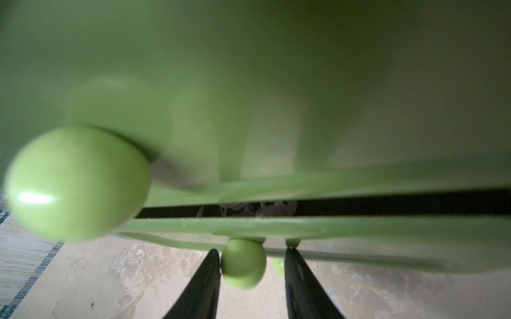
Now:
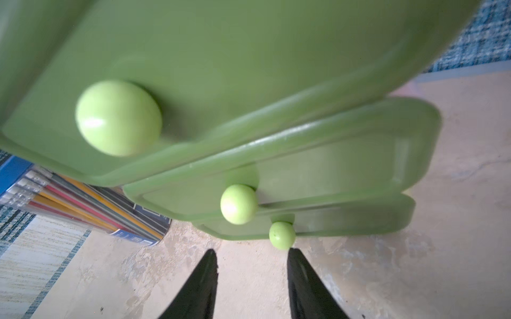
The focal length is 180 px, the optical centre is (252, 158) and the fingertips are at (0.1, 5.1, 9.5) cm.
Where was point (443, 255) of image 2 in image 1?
[462, 290]
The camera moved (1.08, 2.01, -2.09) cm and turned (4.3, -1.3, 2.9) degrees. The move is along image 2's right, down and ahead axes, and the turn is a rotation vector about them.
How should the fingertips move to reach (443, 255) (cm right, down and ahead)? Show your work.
In image 1: (462, 290)
Lens distortion: small
Corrected for the turn = (462, 290) rotated by (-4.3, 1.3, -2.9) degrees = (493, 304)
Disparity in x = 493 − 443 = 50 px
Pixels from centre = 493 − 252 = 241 px
Depth = (focal length × move right − pixels from centre × move ahead) / disparity = (180 × 1.08 − 241 × (-2.09)) / 50 = (194.4 − (-503.69)) / 50 = 698.09 / 50 = 14.0 cm
Right of the camera ≈ 14.9 cm
Down from the camera ≈ 7.1 cm
Offset = (right, down, depth) − fingertips = (14.9, 7.1, 14.0) − (0.1, 5.1, 9.5) = (14.8, 2.0, 4.5) cm
Between the fingers? no
